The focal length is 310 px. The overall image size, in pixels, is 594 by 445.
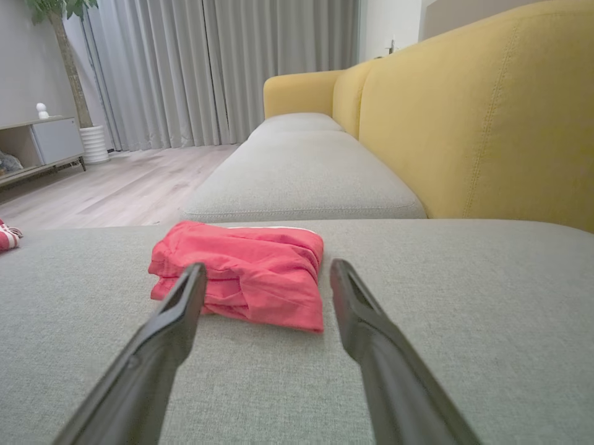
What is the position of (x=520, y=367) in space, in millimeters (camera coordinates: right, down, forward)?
(159, 104, 223)

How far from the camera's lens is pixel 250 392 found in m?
0.200

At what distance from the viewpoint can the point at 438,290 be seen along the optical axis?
0.302m

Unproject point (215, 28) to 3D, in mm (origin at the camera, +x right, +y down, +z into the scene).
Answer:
(-867, -2042, 3282)

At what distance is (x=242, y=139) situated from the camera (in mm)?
3698

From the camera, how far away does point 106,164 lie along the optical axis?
9.792ft

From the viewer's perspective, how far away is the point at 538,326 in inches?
10.26

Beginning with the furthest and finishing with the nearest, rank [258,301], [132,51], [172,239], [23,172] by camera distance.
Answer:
[132,51]
[23,172]
[172,239]
[258,301]

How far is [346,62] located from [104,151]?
2.716 m

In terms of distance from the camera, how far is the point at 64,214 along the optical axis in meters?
1.670

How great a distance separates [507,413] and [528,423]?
0.012 m

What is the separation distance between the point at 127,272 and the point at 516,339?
15.01 inches

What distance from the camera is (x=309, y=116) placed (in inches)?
94.14

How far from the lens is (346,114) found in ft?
6.062

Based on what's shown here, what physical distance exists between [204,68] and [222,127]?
0.635 m

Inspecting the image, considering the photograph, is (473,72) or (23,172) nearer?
(473,72)
